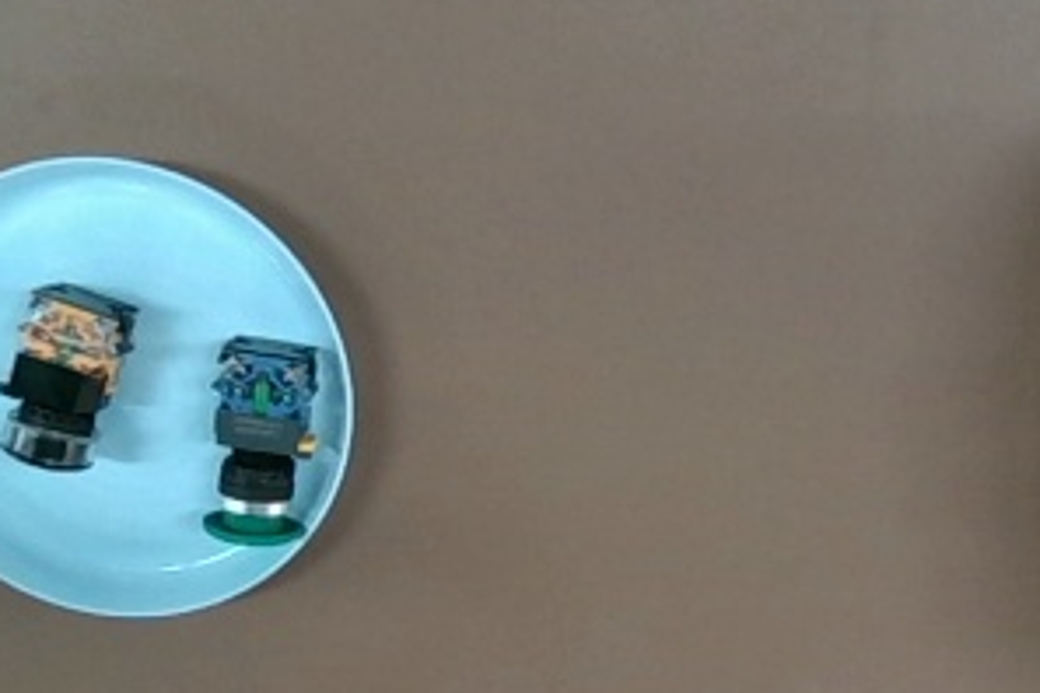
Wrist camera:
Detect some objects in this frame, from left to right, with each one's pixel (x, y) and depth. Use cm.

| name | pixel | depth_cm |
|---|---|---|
| small toy figure | [75, 341] | 50.2 |
| small toy figure | [264, 390] | 51.4 |

